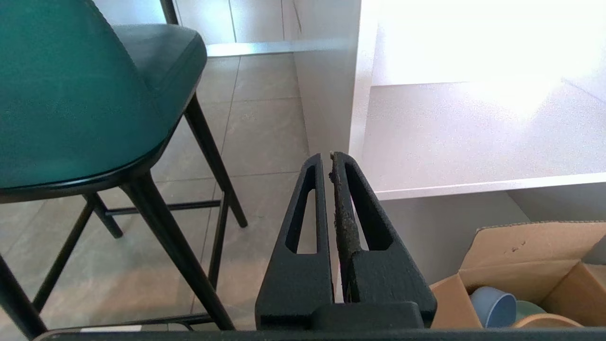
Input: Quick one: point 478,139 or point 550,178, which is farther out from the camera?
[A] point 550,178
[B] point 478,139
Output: B
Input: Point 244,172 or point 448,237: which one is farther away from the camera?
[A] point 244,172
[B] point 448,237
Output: A
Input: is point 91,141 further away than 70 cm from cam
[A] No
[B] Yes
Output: A
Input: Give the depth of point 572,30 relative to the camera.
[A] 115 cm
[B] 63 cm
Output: B
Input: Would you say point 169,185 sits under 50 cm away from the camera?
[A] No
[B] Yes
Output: A
